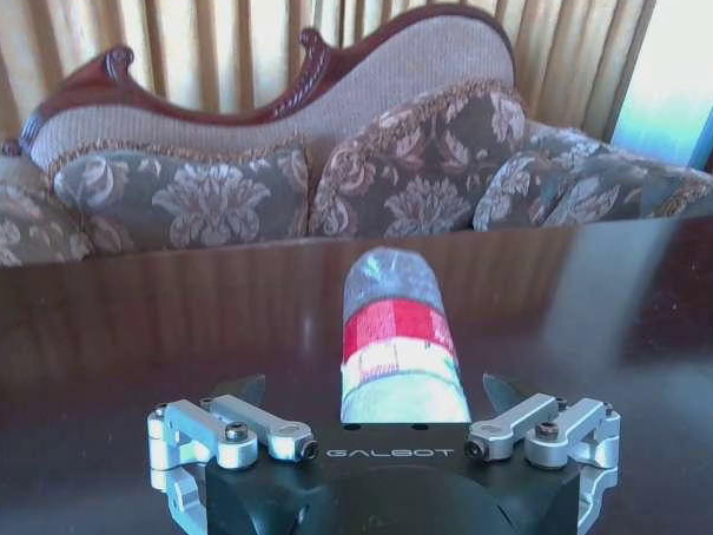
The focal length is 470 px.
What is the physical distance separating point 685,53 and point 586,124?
728mm

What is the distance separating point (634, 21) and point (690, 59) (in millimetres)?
690

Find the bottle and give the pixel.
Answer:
[395, 341]

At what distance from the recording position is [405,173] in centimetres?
143.8

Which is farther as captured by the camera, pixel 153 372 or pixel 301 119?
pixel 301 119

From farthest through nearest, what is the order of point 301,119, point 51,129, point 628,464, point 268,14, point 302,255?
point 268,14 → point 301,119 → point 51,129 → point 302,255 → point 628,464

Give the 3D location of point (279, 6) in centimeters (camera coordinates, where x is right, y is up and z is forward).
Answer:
(-30.4, 103.4, 184.4)

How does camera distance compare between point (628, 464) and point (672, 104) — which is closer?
point (628, 464)

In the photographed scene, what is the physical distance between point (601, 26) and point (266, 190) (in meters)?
2.106

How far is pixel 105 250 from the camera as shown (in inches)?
47.83

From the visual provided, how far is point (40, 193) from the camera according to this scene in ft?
3.735

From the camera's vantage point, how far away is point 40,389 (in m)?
0.275

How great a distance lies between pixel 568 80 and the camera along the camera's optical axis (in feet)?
8.262

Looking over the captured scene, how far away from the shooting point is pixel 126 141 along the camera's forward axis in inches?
49.03

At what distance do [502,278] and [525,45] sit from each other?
91.55 inches

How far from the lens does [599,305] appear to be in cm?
40.8

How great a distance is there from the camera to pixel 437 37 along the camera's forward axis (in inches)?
61.85

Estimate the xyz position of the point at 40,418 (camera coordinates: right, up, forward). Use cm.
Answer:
(-17.8, -8.5, 25.6)
